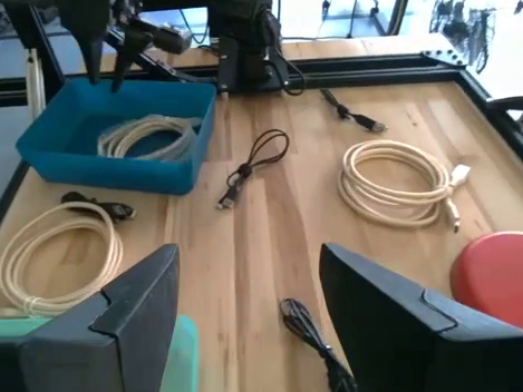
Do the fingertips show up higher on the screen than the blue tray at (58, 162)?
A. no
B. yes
A.
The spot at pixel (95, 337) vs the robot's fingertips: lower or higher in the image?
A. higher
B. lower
B.
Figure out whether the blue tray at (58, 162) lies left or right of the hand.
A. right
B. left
B.
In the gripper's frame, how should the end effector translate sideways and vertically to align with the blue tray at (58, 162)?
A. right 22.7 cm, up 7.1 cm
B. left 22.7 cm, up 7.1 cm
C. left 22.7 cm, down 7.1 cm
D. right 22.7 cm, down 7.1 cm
C.
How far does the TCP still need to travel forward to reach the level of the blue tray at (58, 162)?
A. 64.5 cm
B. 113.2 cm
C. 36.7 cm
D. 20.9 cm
C.
